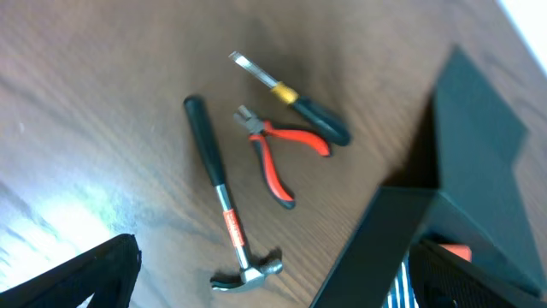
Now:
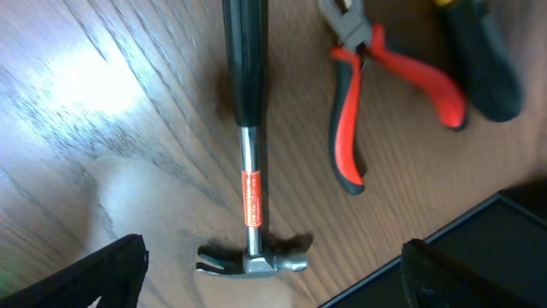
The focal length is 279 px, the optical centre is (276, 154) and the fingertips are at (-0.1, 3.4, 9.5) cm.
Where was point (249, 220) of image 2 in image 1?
[235, 242]
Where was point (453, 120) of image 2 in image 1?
[325, 151]
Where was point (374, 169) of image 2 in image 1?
[298, 193]
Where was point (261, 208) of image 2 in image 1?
[241, 233]
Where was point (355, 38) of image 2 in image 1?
[257, 128]
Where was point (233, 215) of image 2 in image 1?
[226, 248]
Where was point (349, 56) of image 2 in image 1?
[257, 137]
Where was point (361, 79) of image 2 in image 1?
[268, 145]
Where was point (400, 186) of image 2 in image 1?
[318, 199]
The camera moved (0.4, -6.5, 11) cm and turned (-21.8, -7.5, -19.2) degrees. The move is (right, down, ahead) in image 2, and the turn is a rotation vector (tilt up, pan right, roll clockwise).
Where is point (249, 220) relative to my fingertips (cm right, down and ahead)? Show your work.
Same point in image 1: (235, 242)
Lens distortion: small
With the camera's turn undone = (235, 242) rotated by (21.8, 7.5, 19.2) degrees = (264, 123)
Shift in y = 123 - 220 = -97 px
Pixels from centre = 123 - 154 = -31 px
Depth = (focal length * move down - pixels from centre * move ahead) / shift = (279 * (-6.5) - (-31) * 11) / (-97) = (-1813.5 - (-341)) / (-97) = -1472.5 / (-97) = 15.2 cm
Right of the camera = (x - centre x) * depth / focal length = (249 - 276) * 15.2 / 279 = -1.5 cm
Down from the camera = (y - centre y) * depth / focal length = (220 - 154) * 15.2 / 279 = 3.6 cm
From the fingertips = (right, down, depth) - fingertips = (-1.5, 3.6, 15.2) - (-0.1, 3.4, 9.5) = (-1.4, 0.2, 5.7) cm
Would closing now pinch that exact spot? no
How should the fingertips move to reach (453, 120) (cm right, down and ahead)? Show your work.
Same point in image 1: (325, 151)
Lens distortion: small
With the camera's turn undone = (325, 151) rotated by (21.8, 7.5, 19.2) degrees = (385, 64)
Shift in x = 385 - 453 = -68 px
Pixels from centre = 385 - 276 = 109 px
Depth = (focal length * move right - pixels from centre * move ahead) / shift = (279 * 0.4 - 109 * 11) / (-68) = (111.6 - 1199) / (-68) = -1087.4 / (-68) = 16.0 cm
Right of the camera ≈ 10.3 cm
Down from the camera ≈ -2.0 cm
From the fingertips = (right, down, depth) - fingertips = (10.3, -2.0, 16.0) - (-0.1, 3.4, 9.5) = (10.4, -5.4, 6.5) cm
Would closing now pinch that exact spot? no
